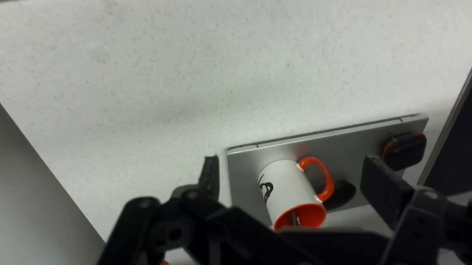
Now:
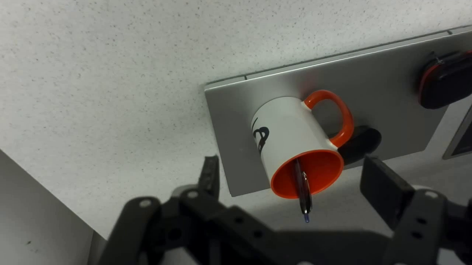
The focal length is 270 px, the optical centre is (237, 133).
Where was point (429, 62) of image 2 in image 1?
[388, 139]
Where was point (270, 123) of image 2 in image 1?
[274, 179]
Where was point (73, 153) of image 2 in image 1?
[119, 195]
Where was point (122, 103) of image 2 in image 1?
[165, 160]
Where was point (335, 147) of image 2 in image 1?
[321, 201]
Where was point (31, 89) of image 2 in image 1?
[102, 149]
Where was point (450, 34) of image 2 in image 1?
[401, 121]
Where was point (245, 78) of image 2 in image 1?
[257, 146]
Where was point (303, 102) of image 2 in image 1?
[298, 164]
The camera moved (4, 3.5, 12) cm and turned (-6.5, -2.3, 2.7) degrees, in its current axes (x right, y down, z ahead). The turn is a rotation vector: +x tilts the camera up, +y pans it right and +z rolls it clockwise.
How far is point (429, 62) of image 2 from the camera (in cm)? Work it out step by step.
Same point in image 1: (388, 139)
Lens distortion: small
With the camera's turn undone = (388, 139) rotated by (6.5, 2.3, -2.7) degrees = (403, 100)
Parallax in y = 100 - 62 = 38 px
Pixels from centre = 100 - 133 = -33 px
Depth = (focal length * move down - pixels from centre * move ahead) / parallax = (270 * 3.5 - (-33) * 12) / 38 = (945 - (-396)) / 38 = 1341 / 38 = 35.3 cm
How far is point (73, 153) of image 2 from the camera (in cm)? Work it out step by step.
Same point in image 1: (119, 195)
Lens distortion: small
With the camera's turn undone = (119, 195) rotated by (6.5, 2.3, -2.7) degrees = (136, 168)
Parallax in x = 136 - 73 = 63 px
Pixels from centre = 136 - 237 = -101 px
Depth = (focal length * move right - pixels from centre * move ahead) / parallax = (270 * 4 - (-101) * 12) / 63 = (1080 - (-1212)) / 63 = 2292 / 63 = 36.4 cm
